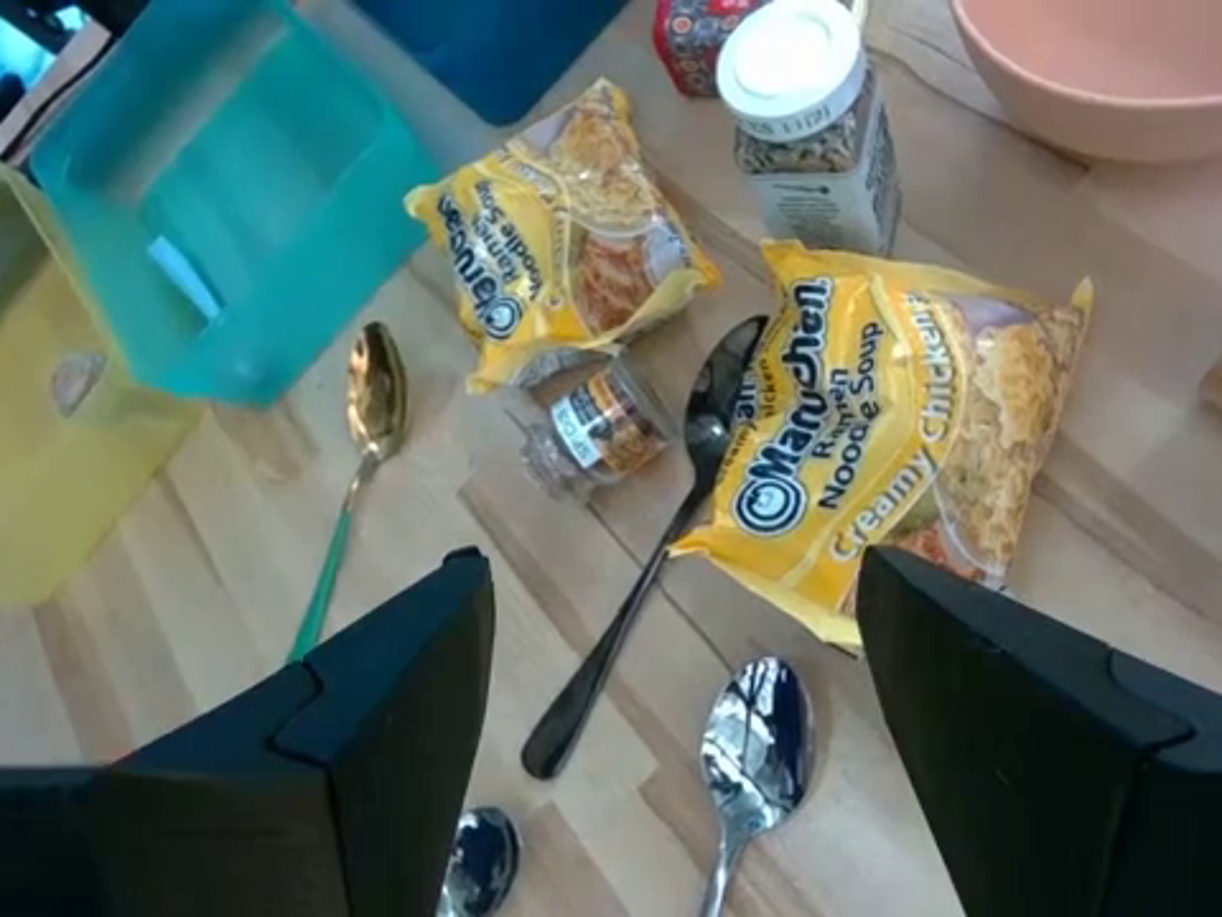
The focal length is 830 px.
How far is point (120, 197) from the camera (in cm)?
56.7
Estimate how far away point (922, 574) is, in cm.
9.5
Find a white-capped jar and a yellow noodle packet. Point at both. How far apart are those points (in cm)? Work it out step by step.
White-capped jar: at (800, 87), depth ≈ 24.7 cm
Yellow noodle packet: at (912, 360), depth ≈ 26.0 cm
Gap across the image ≈ 8.9 cm
Depth gap = 26.0 - 24.7 = 1.3 cm
Straight-line distance = √(gap across the image² + depth gap²) = √(8.9² + 1.3²) = 9.0 cm
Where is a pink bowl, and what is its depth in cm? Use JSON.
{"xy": [1144, 80], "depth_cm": 30.5}
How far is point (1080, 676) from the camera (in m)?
0.07
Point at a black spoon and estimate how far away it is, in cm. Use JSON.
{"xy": [709, 416], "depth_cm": 32.3}
